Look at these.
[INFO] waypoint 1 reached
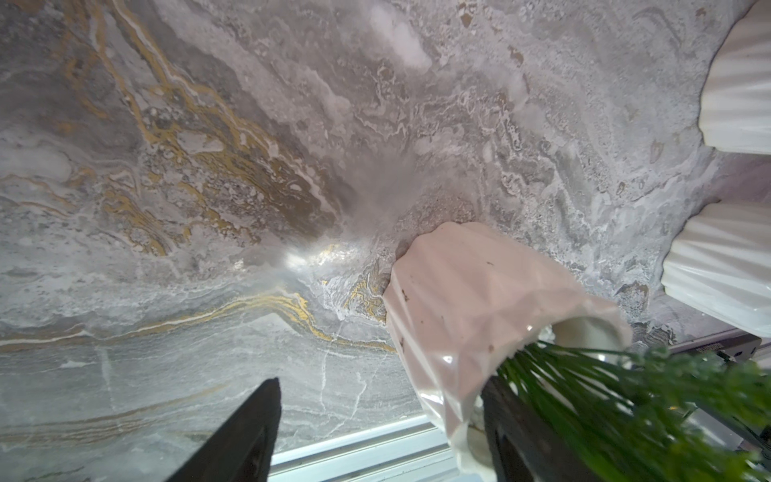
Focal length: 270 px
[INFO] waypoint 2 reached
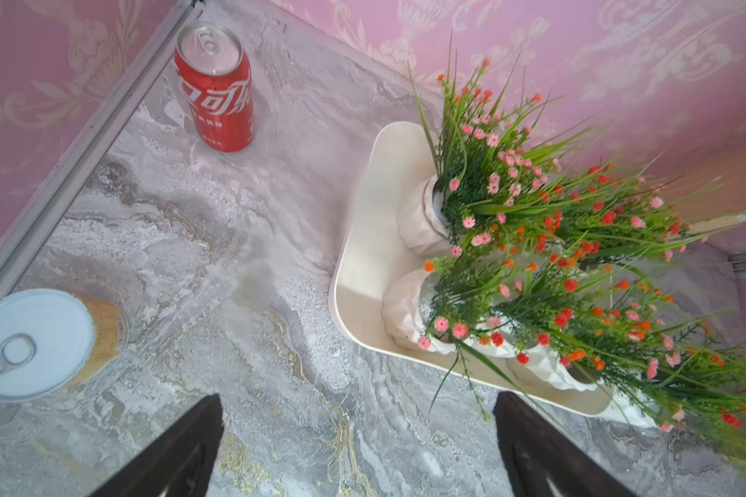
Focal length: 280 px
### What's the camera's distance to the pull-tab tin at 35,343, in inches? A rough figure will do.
8 inches

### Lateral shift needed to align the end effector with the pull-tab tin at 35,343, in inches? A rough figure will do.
Left by 9 inches

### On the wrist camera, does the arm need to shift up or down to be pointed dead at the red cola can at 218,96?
Up

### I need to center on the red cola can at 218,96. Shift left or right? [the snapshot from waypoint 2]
Left

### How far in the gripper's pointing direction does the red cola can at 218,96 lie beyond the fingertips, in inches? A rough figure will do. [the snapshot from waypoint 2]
9 inches

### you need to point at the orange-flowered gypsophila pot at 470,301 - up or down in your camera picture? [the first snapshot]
Up

